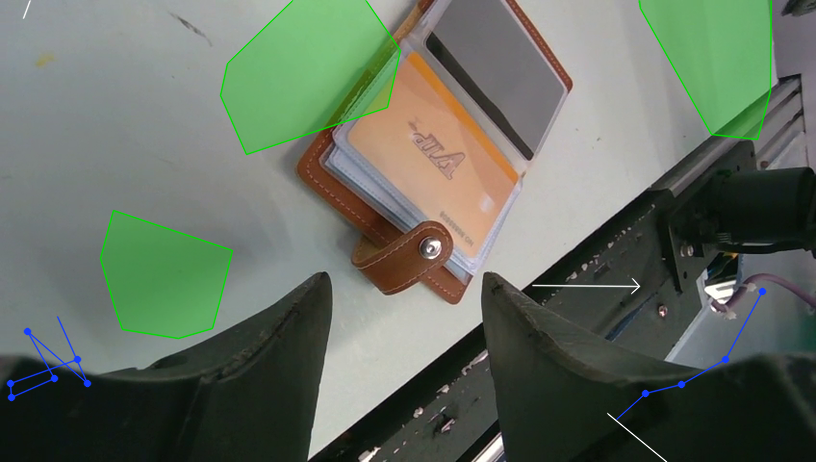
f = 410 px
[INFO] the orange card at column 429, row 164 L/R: right
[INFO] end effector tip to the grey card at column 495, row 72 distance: 12.2 centimeters
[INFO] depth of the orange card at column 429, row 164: 18.6 centimeters
